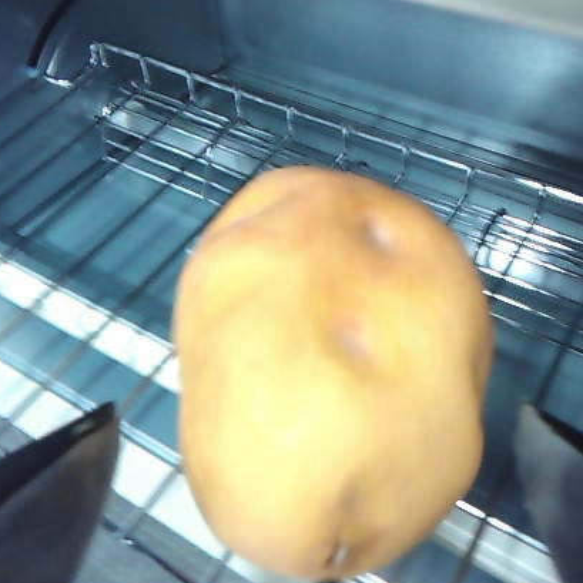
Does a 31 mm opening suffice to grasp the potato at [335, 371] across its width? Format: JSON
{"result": false}

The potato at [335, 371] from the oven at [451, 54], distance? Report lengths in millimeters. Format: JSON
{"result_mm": 239}

